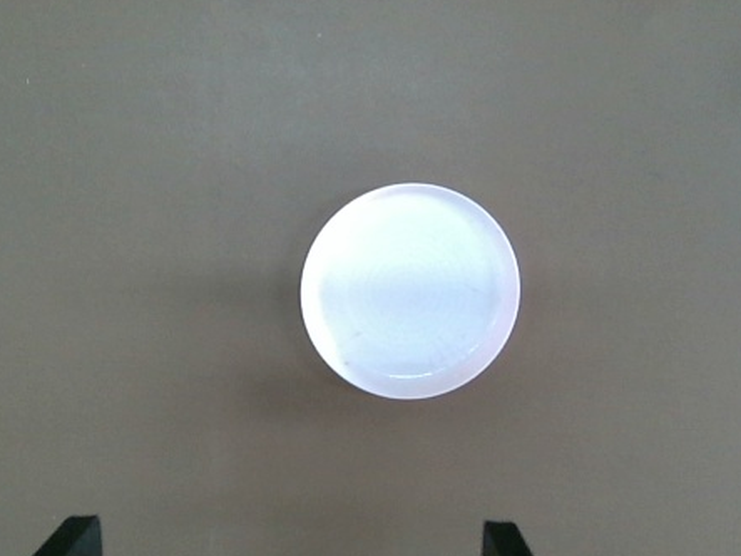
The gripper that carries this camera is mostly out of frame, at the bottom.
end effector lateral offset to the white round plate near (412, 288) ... Right 0.077 m
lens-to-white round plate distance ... 0.561 m
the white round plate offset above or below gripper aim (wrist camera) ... Up 0.024 m
